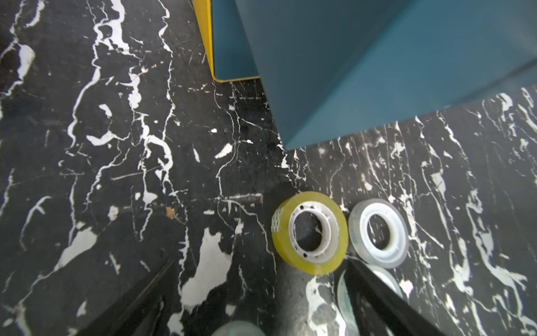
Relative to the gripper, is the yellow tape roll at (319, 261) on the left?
No
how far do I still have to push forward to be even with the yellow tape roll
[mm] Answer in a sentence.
It's 16 millimetres.
